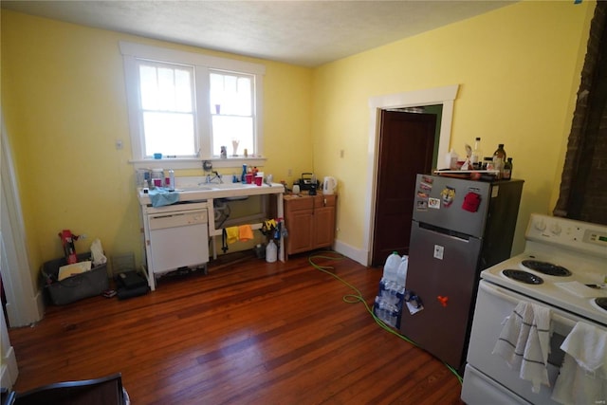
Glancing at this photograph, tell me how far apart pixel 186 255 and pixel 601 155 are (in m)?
3.56

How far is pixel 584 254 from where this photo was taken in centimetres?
171

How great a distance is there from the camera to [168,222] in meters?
2.97

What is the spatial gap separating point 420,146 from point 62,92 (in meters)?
3.92

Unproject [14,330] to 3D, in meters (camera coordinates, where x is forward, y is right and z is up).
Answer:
(2.37, -2.36, -1.04)

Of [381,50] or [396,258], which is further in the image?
[381,50]

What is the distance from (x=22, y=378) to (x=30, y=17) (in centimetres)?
296

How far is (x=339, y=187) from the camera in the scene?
13.3 feet

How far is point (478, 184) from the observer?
5.97 ft

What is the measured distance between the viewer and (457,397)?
1825 millimetres

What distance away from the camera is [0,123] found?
213 centimetres

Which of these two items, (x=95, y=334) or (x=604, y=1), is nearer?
(x=604, y=1)

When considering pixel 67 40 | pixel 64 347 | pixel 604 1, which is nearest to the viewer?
pixel 604 1

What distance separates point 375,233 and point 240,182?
1867 mm

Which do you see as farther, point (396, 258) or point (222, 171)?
point (222, 171)

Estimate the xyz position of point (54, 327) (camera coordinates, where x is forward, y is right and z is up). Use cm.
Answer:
(242, -207, -104)

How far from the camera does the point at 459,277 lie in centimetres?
195

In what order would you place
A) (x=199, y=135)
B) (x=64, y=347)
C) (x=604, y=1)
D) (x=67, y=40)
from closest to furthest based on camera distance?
(x=604, y=1) < (x=64, y=347) < (x=67, y=40) < (x=199, y=135)

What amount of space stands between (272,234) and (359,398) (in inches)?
89.7

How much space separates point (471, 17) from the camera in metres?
2.48

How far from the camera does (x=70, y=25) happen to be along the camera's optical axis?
276cm

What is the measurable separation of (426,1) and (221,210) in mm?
3002

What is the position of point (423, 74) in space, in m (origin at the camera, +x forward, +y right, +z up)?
(2.89, 1.19, 1.27)
